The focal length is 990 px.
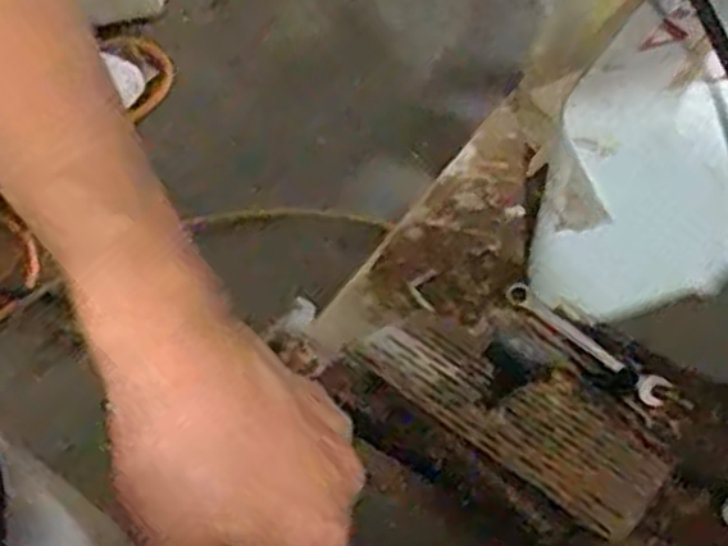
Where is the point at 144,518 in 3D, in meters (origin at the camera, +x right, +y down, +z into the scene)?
(-0.073, 0.081, 0.331)

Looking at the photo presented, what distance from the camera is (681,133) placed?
687 mm

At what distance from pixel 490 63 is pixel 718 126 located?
1.454 metres

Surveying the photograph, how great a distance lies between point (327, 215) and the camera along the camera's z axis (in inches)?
75.29

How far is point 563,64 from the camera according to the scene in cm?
91.3

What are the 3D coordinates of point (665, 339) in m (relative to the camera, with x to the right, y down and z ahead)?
(0.245, 0.053, 0.792)

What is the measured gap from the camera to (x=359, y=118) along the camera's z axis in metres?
2.186

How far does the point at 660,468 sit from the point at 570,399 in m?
0.082

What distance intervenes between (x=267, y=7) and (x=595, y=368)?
5.754 ft

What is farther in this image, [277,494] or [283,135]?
[283,135]

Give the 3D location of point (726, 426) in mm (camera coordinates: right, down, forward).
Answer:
(293, 124, 784)

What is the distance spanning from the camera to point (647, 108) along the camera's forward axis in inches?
28.12

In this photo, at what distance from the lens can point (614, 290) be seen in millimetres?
810

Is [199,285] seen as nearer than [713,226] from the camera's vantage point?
Yes

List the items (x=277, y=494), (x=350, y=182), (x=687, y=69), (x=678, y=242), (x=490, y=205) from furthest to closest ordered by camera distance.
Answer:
1. (x=350, y=182)
2. (x=490, y=205)
3. (x=678, y=242)
4. (x=687, y=69)
5. (x=277, y=494)

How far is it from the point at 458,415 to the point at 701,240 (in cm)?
22.6

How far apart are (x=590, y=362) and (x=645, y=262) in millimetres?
120

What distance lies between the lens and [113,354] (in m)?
0.327

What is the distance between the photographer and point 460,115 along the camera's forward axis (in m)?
2.088

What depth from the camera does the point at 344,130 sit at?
2.207 meters

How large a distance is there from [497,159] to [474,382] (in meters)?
0.350

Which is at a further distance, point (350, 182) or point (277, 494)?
point (350, 182)

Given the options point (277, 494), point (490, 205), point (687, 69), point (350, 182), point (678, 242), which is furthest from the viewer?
point (350, 182)
